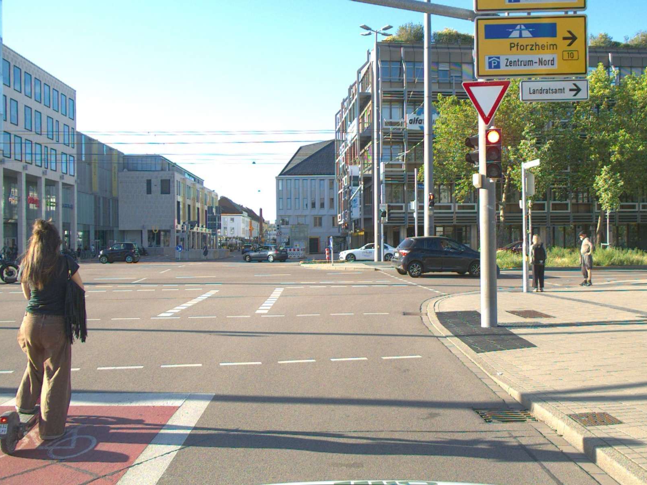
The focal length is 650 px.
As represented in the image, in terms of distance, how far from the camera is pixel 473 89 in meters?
11.1

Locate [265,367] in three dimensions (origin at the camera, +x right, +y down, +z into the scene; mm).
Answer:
(-692, 1420, 7828)

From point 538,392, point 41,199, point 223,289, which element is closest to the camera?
point 538,392

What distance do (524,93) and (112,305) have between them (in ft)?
32.9

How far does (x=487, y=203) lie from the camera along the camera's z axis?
67.3m

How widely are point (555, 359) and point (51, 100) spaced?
269 feet

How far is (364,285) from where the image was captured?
69.3 feet

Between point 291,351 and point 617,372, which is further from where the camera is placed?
point 291,351

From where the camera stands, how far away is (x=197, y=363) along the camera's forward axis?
26.5ft

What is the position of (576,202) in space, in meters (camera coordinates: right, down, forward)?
(26.62, -4.00, 67.73)

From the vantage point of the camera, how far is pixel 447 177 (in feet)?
191

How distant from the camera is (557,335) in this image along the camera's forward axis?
32.1 ft

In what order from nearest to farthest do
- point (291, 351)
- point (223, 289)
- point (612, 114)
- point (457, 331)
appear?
point (291, 351)
point (457, 331)
point (223, 289)
point (612, 114)

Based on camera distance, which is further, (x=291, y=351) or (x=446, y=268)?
(x=446, y=268)

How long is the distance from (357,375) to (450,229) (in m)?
69.3

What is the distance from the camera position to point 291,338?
10.1 metres

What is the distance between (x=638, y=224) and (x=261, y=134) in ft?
178

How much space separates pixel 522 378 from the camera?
7006mm

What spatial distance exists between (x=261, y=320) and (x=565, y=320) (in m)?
5.57

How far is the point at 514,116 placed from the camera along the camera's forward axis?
59.3 meters

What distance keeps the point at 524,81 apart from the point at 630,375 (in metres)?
5.63

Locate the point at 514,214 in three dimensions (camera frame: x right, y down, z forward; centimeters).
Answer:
(1969, -278, 6649)

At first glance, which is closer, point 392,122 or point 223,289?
point 223,289
